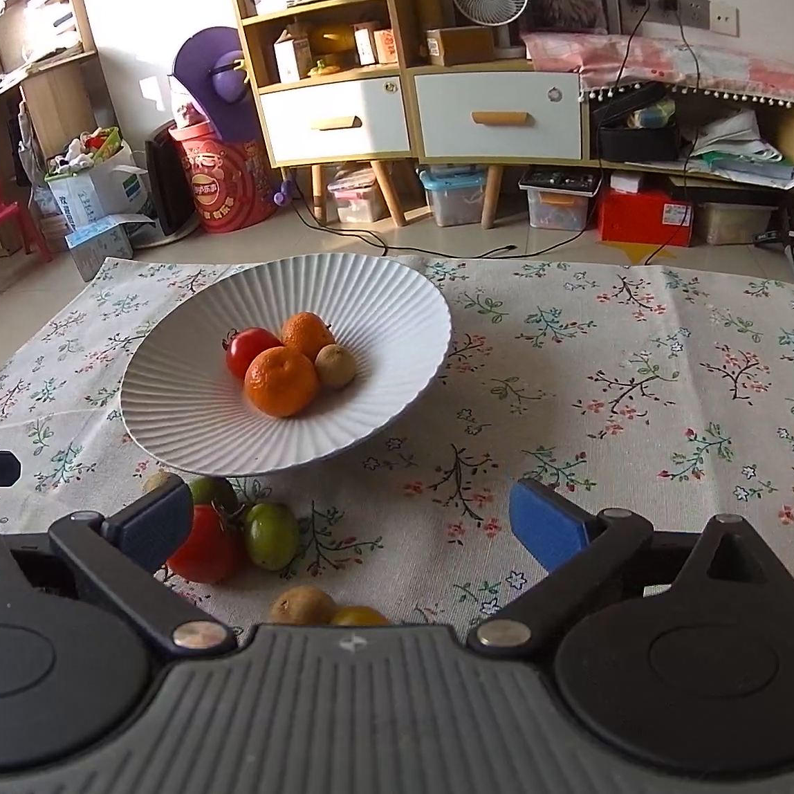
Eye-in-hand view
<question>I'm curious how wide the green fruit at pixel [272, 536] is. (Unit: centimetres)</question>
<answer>2.6 cm.</answer>
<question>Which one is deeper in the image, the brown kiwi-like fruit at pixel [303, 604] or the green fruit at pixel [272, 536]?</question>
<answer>The green fruit.</answer>
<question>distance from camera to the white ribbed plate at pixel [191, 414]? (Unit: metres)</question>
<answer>0.307 m.</answer>
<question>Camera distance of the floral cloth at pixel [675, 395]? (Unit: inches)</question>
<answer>10.4 in.</answer>
